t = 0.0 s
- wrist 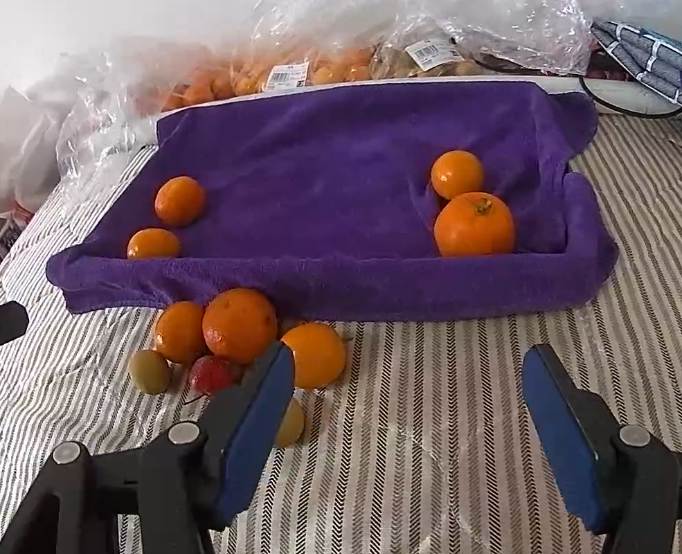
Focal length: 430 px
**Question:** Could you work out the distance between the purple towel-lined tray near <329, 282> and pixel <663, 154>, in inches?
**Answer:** 11.4 inches.

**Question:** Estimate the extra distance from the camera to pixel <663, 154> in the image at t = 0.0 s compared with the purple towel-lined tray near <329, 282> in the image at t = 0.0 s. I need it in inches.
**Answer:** 2.0 inches.

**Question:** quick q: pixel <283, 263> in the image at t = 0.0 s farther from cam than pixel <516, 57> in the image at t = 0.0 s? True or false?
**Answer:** False.

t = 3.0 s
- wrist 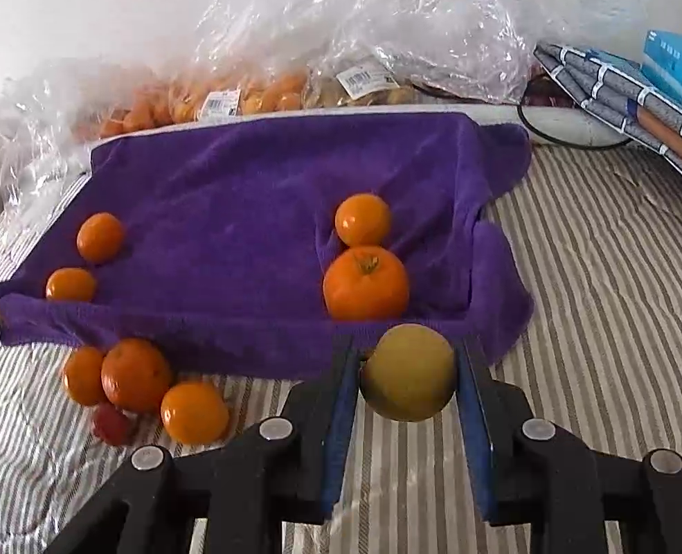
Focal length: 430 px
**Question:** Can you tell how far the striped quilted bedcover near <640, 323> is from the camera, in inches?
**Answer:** 7.6 inches.

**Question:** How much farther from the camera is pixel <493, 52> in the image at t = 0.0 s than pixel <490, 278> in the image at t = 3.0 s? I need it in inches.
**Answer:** 5.3 inches.

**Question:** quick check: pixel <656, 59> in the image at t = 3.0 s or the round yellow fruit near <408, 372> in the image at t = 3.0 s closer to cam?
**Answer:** The round yellow fruit near <408, 372> in the image at t = 3.0 s.

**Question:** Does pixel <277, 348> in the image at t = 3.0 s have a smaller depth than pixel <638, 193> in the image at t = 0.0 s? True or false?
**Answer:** True.

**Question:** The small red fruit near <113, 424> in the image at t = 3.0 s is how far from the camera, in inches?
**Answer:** 7.6 inches.

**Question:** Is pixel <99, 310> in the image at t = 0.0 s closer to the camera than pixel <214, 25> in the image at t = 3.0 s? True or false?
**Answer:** True.

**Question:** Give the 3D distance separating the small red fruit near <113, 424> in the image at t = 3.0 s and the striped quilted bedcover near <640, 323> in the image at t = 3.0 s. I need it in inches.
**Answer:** 11.4 inches.

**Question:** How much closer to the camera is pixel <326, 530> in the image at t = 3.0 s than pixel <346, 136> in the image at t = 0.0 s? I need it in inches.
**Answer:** 7.3 inches.

